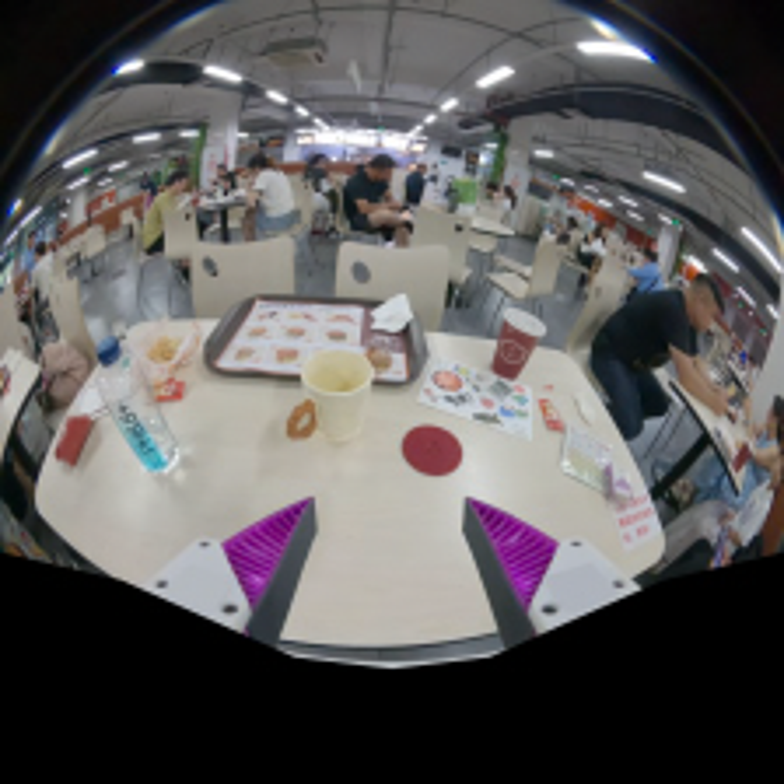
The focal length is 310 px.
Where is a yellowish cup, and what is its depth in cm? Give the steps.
Location: (334, 376)
Opposite edges: (337, 351), (337, 439)
Span in the image = 439 − 351 = 88 px
Physical span ≈ 12.0 cm
Depth = focal length × physical span ÷ span in the image = 310 × 12.0 ÷ 88 = 42.3 cm
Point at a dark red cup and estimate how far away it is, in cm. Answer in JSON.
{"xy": [519, 334], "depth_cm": 51.7}
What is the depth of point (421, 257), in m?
0.823
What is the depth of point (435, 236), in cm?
164.6
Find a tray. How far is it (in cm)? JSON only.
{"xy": [411, 337], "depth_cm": 60.4}
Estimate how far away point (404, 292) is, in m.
0.858
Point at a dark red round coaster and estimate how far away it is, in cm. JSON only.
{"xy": [428, 449], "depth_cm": 43.7}
